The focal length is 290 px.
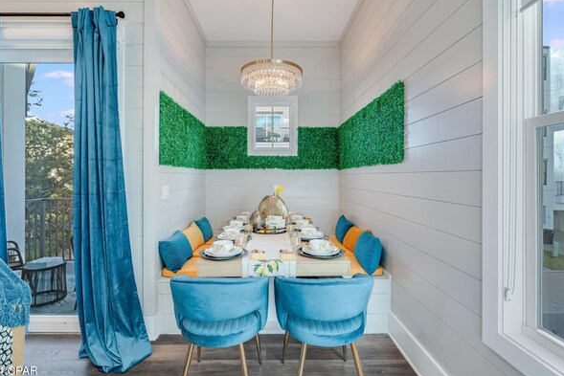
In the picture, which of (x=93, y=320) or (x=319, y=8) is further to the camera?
(x=319, y=8)

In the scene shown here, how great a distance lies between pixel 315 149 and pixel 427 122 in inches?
93.6

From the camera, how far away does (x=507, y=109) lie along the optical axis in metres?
1.25

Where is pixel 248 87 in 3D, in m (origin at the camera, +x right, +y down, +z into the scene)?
(-0.36, -1.08, 3.06)

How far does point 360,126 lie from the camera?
10.1ft

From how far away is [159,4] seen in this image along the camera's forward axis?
2341 mm

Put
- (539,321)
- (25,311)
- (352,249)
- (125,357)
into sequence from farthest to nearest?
(352,249) > (125,357) > (25,311) > (539,321)

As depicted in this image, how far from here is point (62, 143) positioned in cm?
239

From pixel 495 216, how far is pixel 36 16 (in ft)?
11.0

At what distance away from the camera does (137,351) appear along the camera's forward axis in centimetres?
208

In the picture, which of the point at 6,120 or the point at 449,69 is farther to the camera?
the point at 6,120

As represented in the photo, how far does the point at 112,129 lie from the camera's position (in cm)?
211

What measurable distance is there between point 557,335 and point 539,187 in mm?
586

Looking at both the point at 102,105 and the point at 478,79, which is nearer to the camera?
the point at 478,79

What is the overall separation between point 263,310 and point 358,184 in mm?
1987

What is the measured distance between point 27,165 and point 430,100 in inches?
125

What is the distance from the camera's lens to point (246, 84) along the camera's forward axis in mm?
3017

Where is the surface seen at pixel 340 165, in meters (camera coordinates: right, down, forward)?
(0.82, -0.31, 4.07)

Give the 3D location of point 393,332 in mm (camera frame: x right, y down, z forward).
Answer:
(893, 1165, 2341)

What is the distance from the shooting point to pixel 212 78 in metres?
4.11

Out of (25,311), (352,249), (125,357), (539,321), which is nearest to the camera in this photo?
(539,321)

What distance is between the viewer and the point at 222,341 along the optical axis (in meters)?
1.59

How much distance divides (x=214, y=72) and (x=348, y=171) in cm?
240
